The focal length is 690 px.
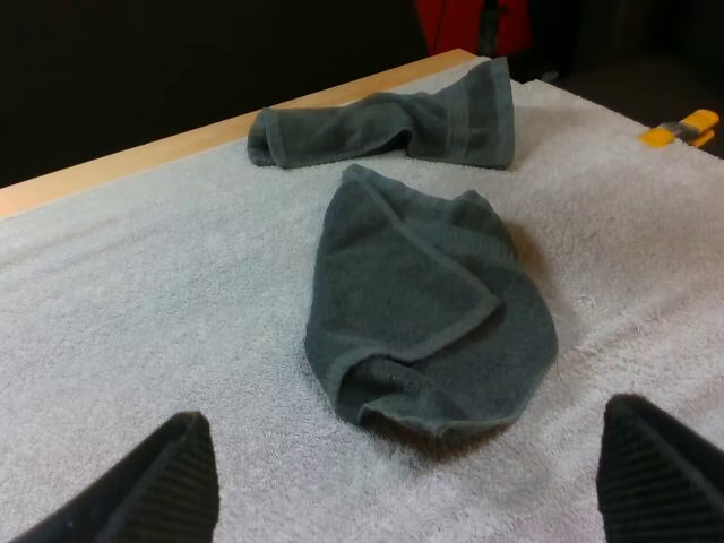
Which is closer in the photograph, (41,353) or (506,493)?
(506,493)

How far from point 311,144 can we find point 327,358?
0.300 meters

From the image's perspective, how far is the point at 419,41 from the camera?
1.233 m

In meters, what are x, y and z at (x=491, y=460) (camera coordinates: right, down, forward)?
(0.071, 0.109, 0.425)

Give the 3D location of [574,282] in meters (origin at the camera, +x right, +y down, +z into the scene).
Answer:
(0.159, -0.001, 0.555)

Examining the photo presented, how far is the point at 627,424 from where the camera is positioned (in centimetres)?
9.2

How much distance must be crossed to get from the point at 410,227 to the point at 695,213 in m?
0.262

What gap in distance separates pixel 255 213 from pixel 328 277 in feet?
0.409

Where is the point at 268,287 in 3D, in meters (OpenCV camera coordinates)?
(-0.086, 0.003, 0.552)

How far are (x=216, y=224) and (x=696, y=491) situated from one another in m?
0.577

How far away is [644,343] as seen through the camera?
0.501m

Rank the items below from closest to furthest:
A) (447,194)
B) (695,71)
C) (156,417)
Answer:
(156,417), (447,194), (695,71)

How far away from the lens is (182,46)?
37.24 inches

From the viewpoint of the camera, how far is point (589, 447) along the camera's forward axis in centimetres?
43.2

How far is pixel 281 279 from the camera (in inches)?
22.05

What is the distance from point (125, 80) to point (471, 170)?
19.97 inches

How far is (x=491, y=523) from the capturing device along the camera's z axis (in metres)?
0.393

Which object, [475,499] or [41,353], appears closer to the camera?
[475,499]

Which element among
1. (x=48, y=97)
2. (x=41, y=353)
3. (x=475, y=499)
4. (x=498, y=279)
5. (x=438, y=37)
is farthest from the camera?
(x=438, y=37)

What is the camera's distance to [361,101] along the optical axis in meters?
0.744

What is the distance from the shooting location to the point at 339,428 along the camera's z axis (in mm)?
445

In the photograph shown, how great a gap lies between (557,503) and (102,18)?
30.91 inches

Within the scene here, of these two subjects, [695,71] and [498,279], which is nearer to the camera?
[498,279]
